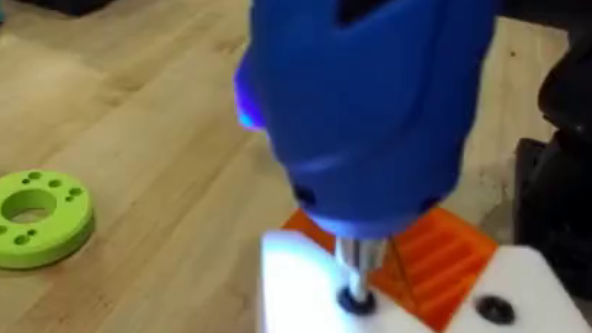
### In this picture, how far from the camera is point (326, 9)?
10.7 cm

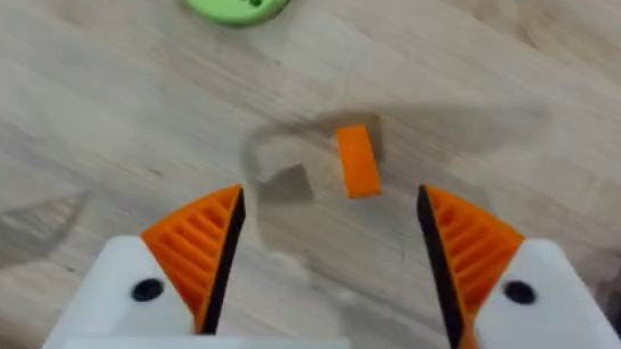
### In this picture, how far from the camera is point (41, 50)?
32.3 cm

